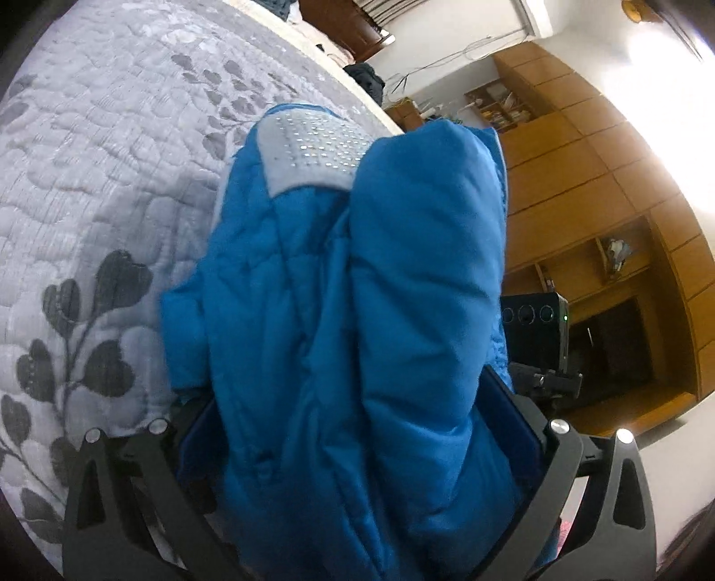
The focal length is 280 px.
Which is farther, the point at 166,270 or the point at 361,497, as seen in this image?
the point at 166,270

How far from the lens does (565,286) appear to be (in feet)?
5.11

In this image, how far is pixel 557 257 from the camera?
1.57 m

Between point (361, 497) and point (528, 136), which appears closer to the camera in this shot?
point (361, 497)

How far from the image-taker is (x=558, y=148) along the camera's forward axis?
1.47 meters

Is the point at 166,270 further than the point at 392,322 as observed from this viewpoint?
Yes

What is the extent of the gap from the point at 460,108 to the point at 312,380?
357.1 centimetres

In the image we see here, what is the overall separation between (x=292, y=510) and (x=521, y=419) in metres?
0.08

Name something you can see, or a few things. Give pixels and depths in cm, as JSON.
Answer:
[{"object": "puffy bright-blue quilted jacket", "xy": [358, 286], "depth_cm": 7.0}]

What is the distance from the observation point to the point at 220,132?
0.473 ft

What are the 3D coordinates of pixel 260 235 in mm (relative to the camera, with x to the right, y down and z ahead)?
(-30, -17, 77)

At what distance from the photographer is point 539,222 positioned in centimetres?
154.7

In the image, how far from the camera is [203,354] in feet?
0.27

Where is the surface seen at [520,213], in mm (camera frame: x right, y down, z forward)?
(1126, -567, 1639)

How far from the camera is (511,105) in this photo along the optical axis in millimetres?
2157

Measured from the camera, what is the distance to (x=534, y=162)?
62.80 inches

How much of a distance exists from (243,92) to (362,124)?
0.27m

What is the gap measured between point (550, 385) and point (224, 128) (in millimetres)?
292
